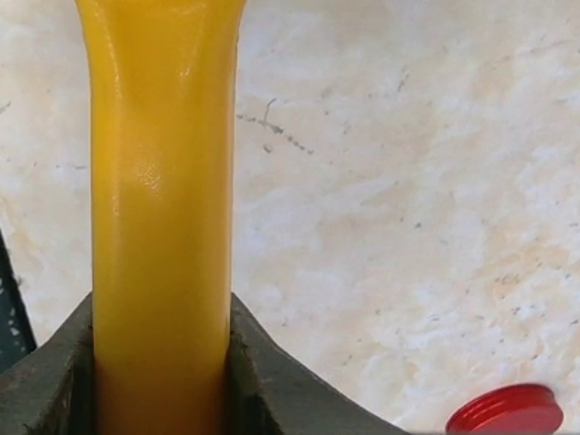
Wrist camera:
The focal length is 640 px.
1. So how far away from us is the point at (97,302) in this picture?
about 94 mm
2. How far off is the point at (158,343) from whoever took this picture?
about 94 mm
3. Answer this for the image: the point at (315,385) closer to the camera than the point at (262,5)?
yes
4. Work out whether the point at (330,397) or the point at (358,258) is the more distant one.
the point at (358,258)
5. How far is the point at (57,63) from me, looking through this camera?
about 172 mm
